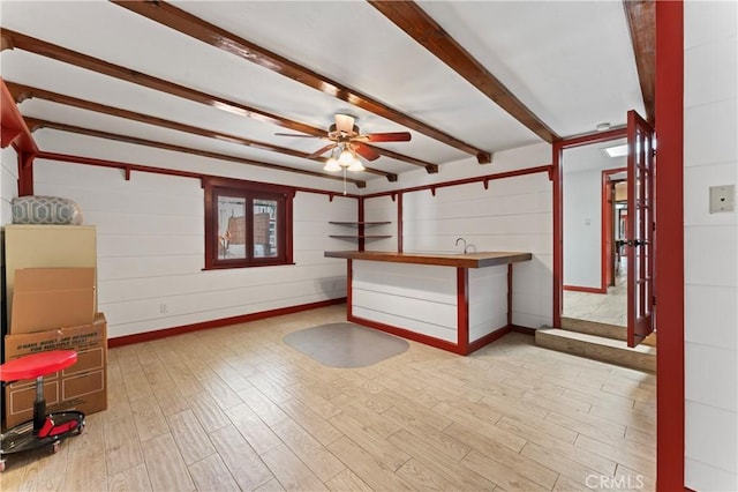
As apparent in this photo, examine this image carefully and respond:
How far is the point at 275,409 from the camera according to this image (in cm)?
231

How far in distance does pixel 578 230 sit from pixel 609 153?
66.7 inches

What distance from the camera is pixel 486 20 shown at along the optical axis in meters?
1.78

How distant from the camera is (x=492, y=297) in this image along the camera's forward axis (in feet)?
12.8

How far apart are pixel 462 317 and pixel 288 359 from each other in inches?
77.5

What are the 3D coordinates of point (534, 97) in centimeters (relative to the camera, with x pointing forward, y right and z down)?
(280, 153, -137)

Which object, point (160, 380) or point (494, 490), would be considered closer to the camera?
point (494, 490)

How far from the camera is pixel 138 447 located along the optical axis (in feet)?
6.22

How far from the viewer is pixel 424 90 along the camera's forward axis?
2.63 m

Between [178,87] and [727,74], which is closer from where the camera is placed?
[727,74]

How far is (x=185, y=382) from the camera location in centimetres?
276

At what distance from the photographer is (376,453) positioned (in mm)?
1826

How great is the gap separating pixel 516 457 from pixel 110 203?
4.81 m

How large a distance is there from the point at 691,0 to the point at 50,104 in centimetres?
449

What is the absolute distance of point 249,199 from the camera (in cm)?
494

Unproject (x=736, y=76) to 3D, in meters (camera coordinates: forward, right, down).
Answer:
(1.10, 1.34, -0.61)

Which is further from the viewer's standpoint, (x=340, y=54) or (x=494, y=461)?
(x=340, y=54)

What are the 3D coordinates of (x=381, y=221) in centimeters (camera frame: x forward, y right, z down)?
(621, 25, -51)

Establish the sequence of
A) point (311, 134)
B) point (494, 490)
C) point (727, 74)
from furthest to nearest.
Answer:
point (311, 134) → point (494, 490) → point (727, 74)

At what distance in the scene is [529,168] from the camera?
13.5 feet

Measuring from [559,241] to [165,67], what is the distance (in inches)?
176

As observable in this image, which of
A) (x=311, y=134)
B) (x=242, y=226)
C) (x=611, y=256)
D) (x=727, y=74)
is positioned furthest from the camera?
(x=611, y=256)

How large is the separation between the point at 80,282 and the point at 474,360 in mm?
3594
